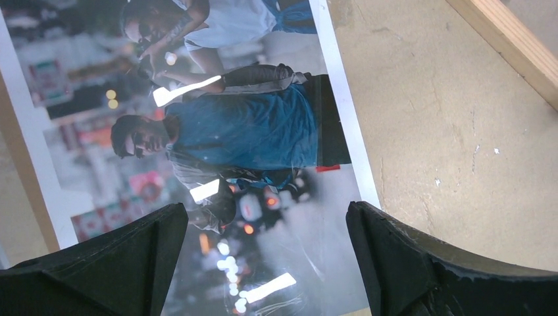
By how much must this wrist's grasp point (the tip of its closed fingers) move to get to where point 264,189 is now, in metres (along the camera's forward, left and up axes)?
(0.122, 0.010, -0.003)

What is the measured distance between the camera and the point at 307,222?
0.275m

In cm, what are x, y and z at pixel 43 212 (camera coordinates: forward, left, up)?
(25.6, 22.0, -4.7)

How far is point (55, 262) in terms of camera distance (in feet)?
0.236

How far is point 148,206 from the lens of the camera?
263mm

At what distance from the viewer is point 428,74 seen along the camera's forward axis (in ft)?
0.922

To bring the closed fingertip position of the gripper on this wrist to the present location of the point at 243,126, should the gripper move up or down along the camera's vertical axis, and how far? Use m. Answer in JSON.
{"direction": "up", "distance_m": 0.057}

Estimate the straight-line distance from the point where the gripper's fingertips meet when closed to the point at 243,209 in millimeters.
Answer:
127

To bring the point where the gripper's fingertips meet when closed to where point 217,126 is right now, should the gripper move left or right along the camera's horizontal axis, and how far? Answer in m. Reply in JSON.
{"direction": "left", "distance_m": 0.054}

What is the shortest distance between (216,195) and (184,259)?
2.68 inches

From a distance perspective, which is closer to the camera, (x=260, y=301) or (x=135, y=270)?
(x=135, y=270)

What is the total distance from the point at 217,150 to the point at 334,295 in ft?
0.599

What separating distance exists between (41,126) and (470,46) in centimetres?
41.7

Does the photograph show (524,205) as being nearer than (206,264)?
No

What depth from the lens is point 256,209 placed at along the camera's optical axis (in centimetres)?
27.1

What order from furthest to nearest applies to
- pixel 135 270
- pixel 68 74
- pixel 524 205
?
pixel 524 205
pixel 68 74
pixel 135 270

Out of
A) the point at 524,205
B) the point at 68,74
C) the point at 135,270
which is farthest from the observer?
the point at 524,205

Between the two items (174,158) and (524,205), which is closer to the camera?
(174,158)

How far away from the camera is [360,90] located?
0.276m

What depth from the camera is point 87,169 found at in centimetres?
25.7

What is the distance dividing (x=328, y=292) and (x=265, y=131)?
0.557 feet

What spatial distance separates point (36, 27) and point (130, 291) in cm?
27.8

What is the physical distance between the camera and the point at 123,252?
90 mm

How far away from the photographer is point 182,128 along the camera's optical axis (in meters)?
0.262

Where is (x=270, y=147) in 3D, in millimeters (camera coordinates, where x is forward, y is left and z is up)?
(269, 12, 12)

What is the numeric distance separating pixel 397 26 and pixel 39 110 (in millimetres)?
343

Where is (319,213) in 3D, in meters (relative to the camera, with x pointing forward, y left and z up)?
(0.275, -0.035, -0.051)
